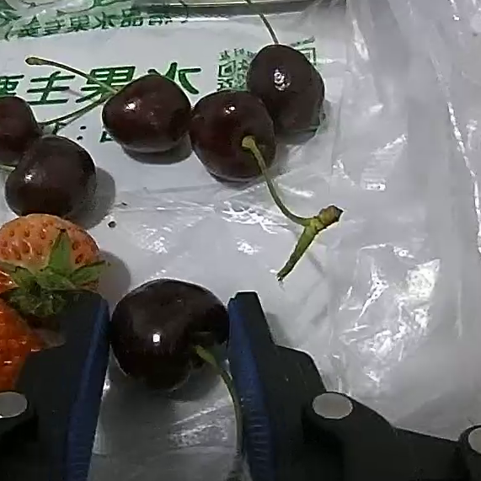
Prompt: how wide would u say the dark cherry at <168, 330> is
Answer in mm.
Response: 27mm

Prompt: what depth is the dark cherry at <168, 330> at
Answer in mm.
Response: 110mm

